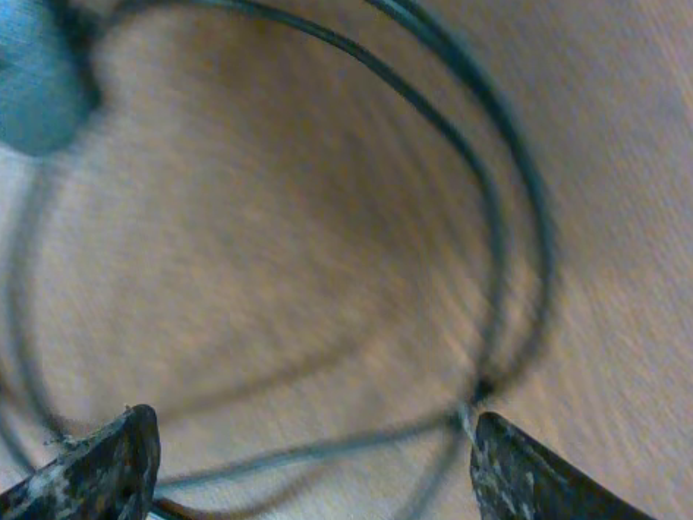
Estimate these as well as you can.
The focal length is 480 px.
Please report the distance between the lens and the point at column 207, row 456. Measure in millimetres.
Estimated at 144 mm.

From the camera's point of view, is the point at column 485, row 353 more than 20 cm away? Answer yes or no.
No.

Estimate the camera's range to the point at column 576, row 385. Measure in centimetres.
Somewhere near 15.7 cm.

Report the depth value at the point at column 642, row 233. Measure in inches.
The camera is 6.4 in from the point at column 642, row 233.

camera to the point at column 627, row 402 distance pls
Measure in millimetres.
Somewhere near 159 mm.

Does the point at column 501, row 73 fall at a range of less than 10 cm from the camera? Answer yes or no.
No.

